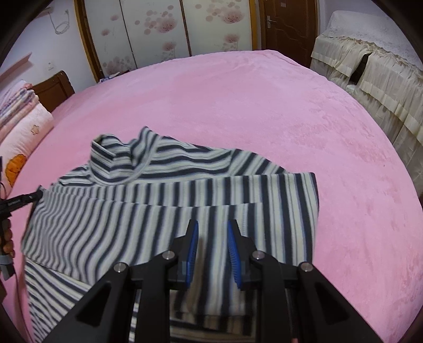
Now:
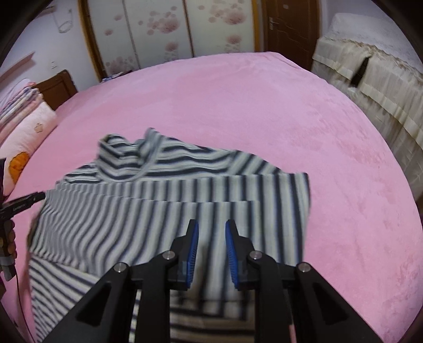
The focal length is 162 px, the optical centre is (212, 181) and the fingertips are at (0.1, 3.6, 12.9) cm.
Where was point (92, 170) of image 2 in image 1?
[85, 172]
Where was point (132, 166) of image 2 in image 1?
[126, 168]
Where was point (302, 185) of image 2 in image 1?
[309, 186]
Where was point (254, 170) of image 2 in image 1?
[256, 170]
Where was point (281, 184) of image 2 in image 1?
[286, 185]
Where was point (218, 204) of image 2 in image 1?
[217, 208]
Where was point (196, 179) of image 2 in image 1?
[193, 181]
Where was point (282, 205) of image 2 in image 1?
[288, 207]
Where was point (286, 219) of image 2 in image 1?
[293, 222]
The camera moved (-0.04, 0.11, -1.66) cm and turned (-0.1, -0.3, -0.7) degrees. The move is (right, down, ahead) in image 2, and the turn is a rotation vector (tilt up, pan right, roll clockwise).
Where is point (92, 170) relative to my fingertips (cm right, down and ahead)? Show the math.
In image 1: (85, 172)
Lens distortion: too large to triangulate
Depth by eye ≈ 24.4 cm
Right of the camera ≈ -22.9 cm
Down from the camera ≈ -2.1 cm
Offset = (right, down, depth) - fingertips = (-22.9, -2.1, 24.4) - (0.1, 3.6, 12.9) = (-23.0, -5.7, 11.5) cm
Between the fingers? no
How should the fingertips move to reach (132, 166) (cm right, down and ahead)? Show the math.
In image 1: (126, 168)
Lens distortion: too large to triangulate
Depth by eye ≈ 22.8 cm
Right of the camera ≈ -12.4 cm
Down from the camera ≈ -2.2 cm
Offset = (right, down, depth) - fingertips = (-12.4, -2.2, 22.8) - (0.1, 3.6, 12.9) = (-12.5, -5.8, 9.9) cm
Between the fingers? no
